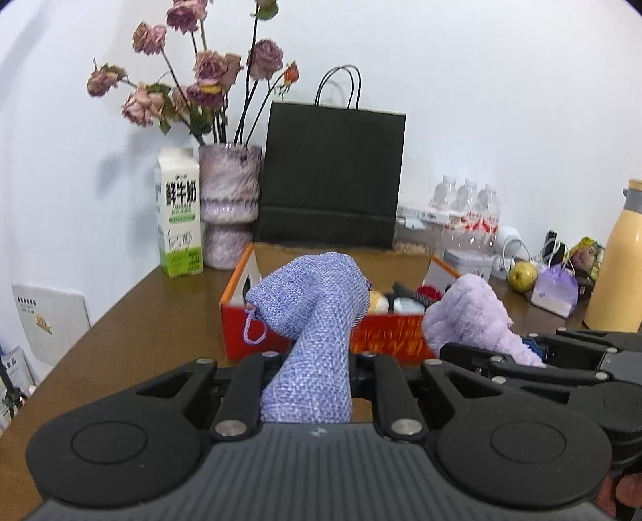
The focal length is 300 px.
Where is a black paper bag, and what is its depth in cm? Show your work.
Pixel: (331, 174)
Opposite edges: (263, 170), (398, 184)
Size in the image = sqrt((398 - 263)^2 + (184 - 170)^2) = 136 px
Actual size: about 25.4 cm
Depth = focal length * actual size / size in the image = 300 * 25.4 / 136 = 56.0 cm
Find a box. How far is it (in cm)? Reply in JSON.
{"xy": [395, 335], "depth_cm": 31.3}
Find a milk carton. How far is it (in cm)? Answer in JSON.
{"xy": [177, 176], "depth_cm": 46.8}
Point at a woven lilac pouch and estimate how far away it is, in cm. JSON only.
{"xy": [313, 299], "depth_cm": 13.7}
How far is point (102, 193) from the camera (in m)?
0.611
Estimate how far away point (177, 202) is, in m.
0.484
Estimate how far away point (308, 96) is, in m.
0.582
